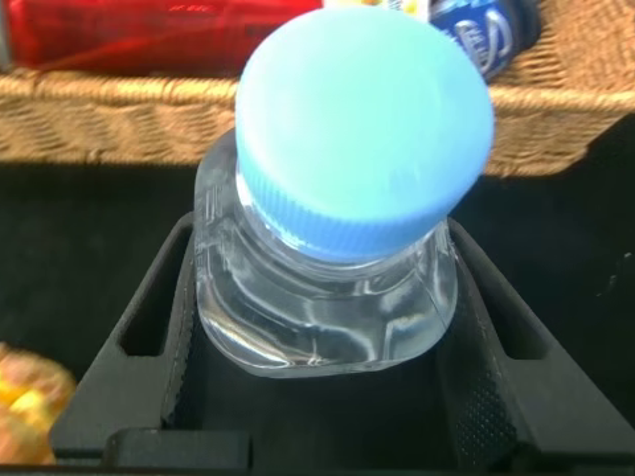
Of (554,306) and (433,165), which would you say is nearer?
(433,165)

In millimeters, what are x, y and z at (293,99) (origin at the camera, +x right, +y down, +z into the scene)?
(-4, -22, 68)

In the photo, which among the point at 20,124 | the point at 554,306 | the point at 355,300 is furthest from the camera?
the point at 554,306

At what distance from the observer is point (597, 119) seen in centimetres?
20.3

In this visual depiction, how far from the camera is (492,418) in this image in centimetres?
8.9

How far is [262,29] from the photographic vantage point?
0.617ft

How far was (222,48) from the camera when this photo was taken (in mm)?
187

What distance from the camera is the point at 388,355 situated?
0.101 meters

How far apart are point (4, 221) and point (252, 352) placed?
0.651 ft

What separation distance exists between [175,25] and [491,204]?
0.178 metres

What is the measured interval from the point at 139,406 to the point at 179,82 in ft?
0.453

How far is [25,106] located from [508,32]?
0.224 m

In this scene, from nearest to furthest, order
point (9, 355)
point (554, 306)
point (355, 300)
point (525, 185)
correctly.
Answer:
1. point (355, 300)
2. point (9, 355)
3. point (554, 306)
4. point (525, 185)

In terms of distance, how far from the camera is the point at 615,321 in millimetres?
220

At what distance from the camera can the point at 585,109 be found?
18.7cm

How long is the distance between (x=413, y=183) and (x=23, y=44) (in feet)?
0.552

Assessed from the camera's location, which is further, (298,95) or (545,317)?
(545,317)

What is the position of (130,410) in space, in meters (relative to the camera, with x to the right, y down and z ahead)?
(-0.035, 0.032, 0.077)

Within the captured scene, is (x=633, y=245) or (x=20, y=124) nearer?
(x=20, y=124)

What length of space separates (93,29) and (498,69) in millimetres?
181

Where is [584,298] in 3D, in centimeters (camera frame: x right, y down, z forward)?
(13.2, 3.0, 22.3)

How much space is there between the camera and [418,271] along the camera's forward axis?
4.01 inches

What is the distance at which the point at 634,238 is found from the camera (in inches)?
9.27
